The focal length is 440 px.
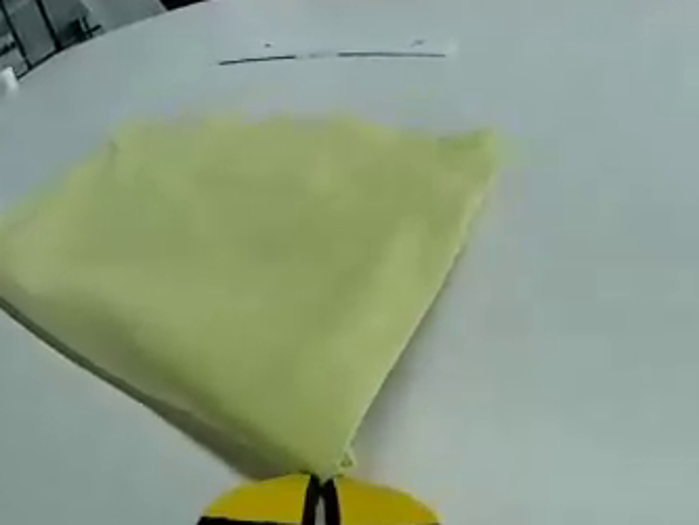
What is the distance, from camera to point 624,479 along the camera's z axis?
4.45 inches

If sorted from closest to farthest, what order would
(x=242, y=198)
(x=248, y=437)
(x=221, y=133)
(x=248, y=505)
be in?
1. (x=248, y=505)
2. (x=248, y=437)
3. (x=242, y=198)
4. (x=221, y=133)

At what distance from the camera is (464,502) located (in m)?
0.122

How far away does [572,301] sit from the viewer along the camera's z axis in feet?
0.554

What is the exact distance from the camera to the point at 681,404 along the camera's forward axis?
0.409ft

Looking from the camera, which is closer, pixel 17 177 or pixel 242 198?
pixel 242 198

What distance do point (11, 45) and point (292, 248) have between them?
663.5 centimetres

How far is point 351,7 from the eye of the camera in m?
0.618

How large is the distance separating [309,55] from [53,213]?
12.47 inches

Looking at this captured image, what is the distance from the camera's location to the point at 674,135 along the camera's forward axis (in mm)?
241

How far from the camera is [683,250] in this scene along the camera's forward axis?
0.173 m

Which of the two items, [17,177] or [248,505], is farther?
[17,177]

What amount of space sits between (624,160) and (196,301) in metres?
0.254

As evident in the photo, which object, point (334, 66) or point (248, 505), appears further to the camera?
point (334, 66)

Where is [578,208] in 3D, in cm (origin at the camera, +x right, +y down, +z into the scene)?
(11.9, -2.8, 20.7)

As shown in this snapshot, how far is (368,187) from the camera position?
0.742ft

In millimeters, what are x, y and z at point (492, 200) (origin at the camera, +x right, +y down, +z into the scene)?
(75, -32, 223)

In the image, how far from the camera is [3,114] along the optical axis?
0.829m

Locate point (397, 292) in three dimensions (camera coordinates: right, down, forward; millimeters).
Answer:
(19, 12, 170)

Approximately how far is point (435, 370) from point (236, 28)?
718mm

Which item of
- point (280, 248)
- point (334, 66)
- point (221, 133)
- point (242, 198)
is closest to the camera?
point (280, 248)

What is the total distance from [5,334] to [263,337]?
196mm

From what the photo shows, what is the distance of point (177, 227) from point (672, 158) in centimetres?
30.8
